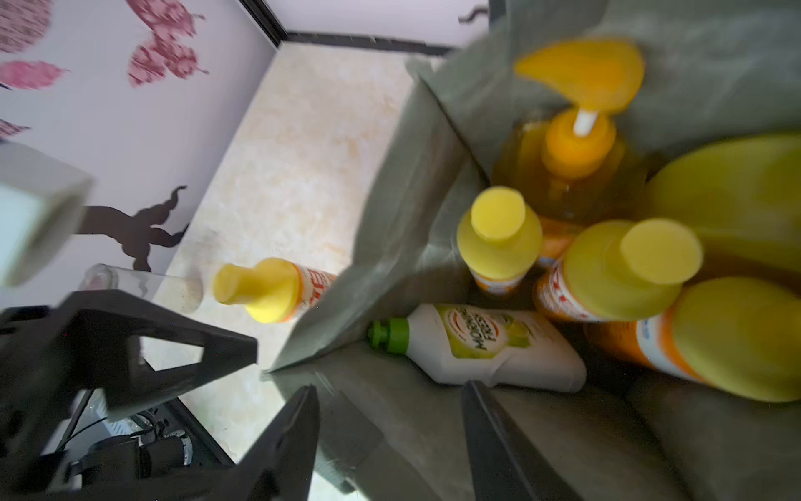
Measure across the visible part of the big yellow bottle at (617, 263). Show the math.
Actual size ≈ 5.2 cm
Edges: (616, 220), (620, 319)
Size in the image = sqrt((620 - 616)^2 + (319 - 220)^2) = 99 px
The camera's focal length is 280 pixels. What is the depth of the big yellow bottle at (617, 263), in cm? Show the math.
Distance from the camera = focal length * actual size / size in the image = 280 * 5.2 / 99 = 14.7 cm
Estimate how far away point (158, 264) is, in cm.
64.3
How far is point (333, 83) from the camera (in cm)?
55.8
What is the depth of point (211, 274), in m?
0.547
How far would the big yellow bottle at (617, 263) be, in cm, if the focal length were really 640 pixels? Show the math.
Distance from the camera = focal length * actual size / size in the image = 640 * 5.2 / 99 = 33.6 cm
